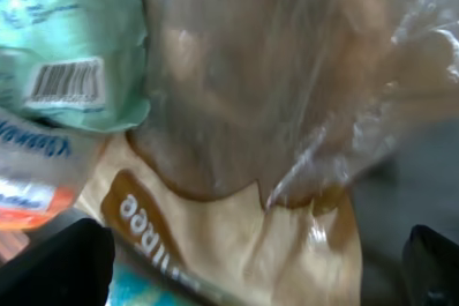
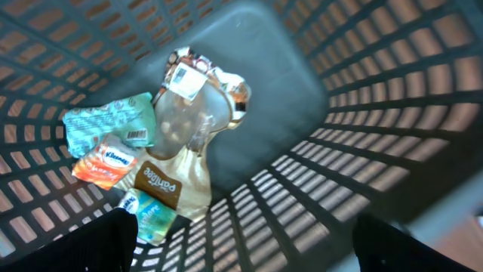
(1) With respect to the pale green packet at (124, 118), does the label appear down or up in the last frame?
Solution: down
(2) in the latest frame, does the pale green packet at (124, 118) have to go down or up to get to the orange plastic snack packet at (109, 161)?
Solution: down
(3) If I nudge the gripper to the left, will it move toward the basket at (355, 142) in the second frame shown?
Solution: no
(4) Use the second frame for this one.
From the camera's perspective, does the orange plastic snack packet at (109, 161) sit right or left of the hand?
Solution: left
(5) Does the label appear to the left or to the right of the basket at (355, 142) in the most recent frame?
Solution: left
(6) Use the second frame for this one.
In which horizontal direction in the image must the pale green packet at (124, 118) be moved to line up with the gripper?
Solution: right
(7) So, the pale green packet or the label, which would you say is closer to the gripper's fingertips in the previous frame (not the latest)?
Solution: the label
